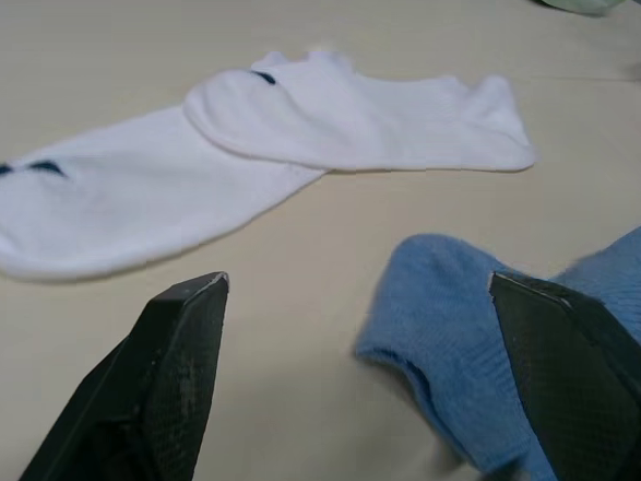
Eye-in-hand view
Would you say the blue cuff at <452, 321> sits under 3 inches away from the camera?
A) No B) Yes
A) No
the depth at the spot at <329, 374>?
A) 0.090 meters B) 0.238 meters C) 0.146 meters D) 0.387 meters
C) 0.146 meters
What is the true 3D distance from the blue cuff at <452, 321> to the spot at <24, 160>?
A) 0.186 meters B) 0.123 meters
A) 0.186 meters
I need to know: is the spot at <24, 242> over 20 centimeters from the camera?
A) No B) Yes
A) No
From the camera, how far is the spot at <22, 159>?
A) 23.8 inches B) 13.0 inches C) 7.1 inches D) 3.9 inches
C) 7.1 inches
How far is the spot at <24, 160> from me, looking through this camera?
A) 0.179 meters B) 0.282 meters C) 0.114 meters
A) 0.179 meters
